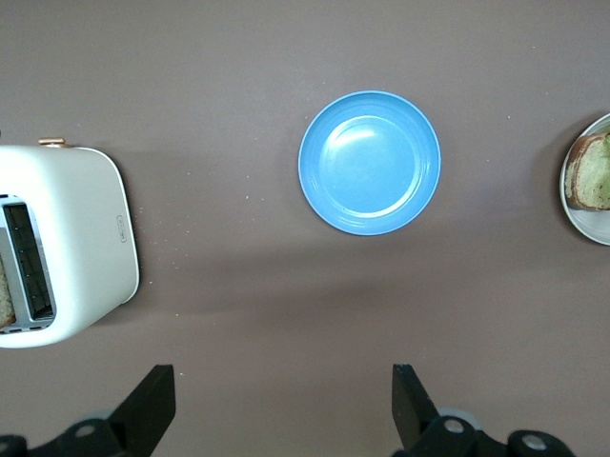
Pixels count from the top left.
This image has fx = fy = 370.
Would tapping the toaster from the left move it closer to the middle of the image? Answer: Yes.
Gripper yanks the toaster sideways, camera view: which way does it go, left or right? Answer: Right.
